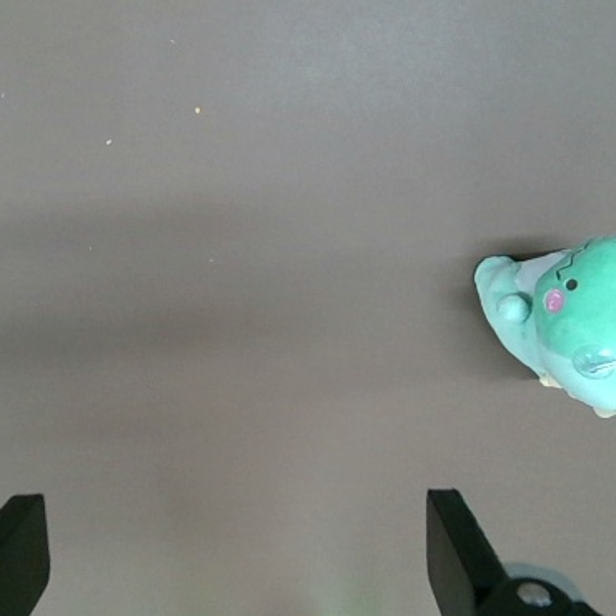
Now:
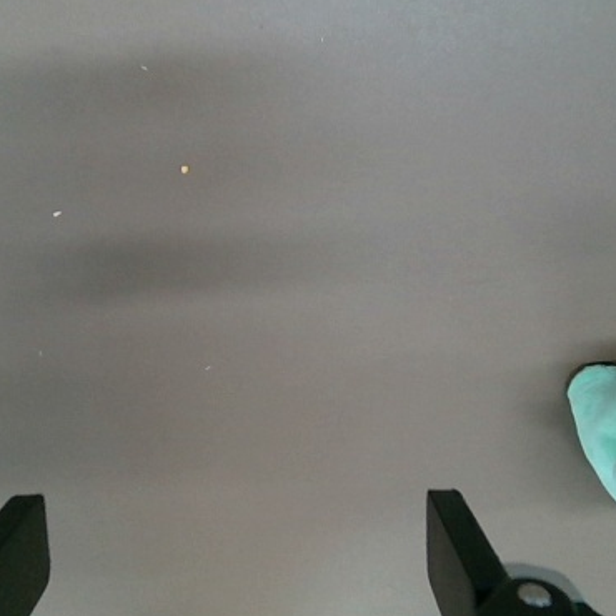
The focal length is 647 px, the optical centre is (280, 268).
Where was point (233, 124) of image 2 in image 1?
[230, 82]
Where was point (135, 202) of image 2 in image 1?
[163, 137]
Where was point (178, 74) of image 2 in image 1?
[194, 49]
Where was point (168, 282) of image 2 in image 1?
[185, 196]
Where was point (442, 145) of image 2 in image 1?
[371, 95]
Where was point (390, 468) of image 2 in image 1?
[348, 345]
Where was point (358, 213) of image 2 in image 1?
[316, 144]
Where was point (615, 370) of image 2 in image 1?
[505, 258]
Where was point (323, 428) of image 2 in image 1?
[297, 311]
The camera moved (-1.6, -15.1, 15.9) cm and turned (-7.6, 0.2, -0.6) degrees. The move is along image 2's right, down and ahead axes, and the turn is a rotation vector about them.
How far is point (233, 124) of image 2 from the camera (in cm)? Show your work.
Match in image 1: (230, 82)
Lens distortion: small
Corrected for the turn = (230, 82) rotated by (7.6, -0.2, 0.6) degrees = (228, -16)
Parallax in y = -16 - 124 = -140 px
Pixels from centre = -16 - 268 = -284 px
Depth = (focal length * move down - pixels from centre * move ahead) / parallax = (647 * (-15.1) - (-284) * 15.9) / (-140) = (-9769.7 - (-4515.6)) / (-140) = -5254.1 / (-140) = 37.5 cm
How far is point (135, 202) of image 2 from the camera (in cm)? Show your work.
Match in image 1: (163, 137)
Lens distortion: small
Corrected for the turn = (163, 137) rotated by (7.6, -0.2, 0.6) degrees = (158, 43)
Parallax in y = 43 - 202 = -159 px
Pixels from centre = 43 - 268 = -225 px
Depth = (focal length * move down - pixels from centre * move ahead) / parallax = (647 * (-15.1) - (-225) * 15.9) / (-159) = (-9769.7 - (-3577.5)) / (-159) = -6192.2 / (-159) = 38.9 cm
